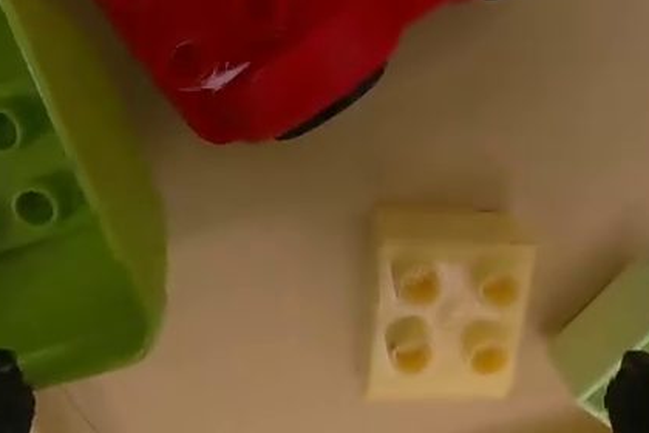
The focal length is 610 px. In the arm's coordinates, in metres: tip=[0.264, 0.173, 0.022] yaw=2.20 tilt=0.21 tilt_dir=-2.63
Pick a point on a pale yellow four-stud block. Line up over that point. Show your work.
Pale yellow four-stud block: pixel (453, 308)
Where the gripper would land: (310, 256)
Error right in the image ≈ 0.030 m
Error up in the image ≈ -0.005 m
Image right, in the arm's axes = (cos(yaw), sin(yaw)) = (cos(2.20), sin(2.20)) = (-0.589, 0.808)
Image up, in the arm's axes = (-sin(yaw), cos(yaw)) = (-0.808, -0.589)
Move = error right * image right + error up * image up = 0.030 * (-0.589, 0.808) + (-0.005) * (-0.808, -0.589) = (-0.014, 0.027) m
Goal = tip + move = (0.264, 0.173) + (-0.014, 0.027) = (0.250, 0.200) m
Distance to move = sqrt((-0.014)^2 + 0.027^2) = 0.030 m
Lined up already (within 0.02 m)? 0.030 >= 0.02, so no
